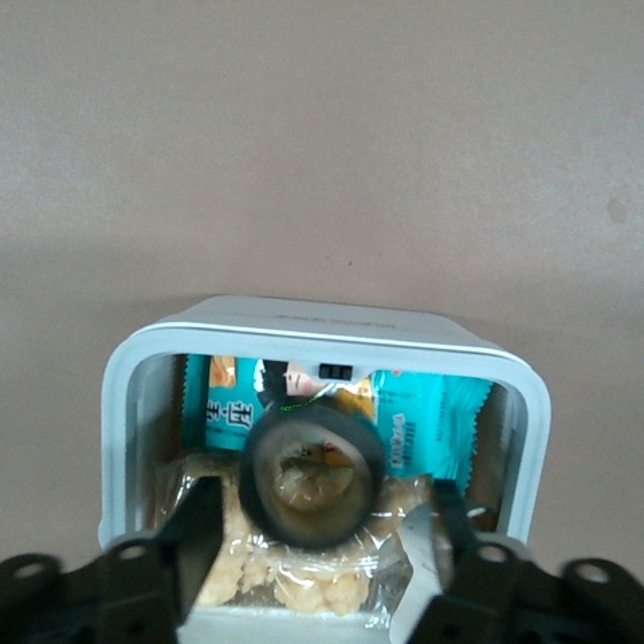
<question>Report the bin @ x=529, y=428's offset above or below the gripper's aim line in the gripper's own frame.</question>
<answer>Estimate: 0.028m up.</answer>
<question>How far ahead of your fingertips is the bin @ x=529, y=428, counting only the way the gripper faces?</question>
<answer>Roughly 0.009m ahead of the tips.</answer>
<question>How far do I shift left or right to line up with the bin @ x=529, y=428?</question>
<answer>Around 0.067m to the right.</answer>
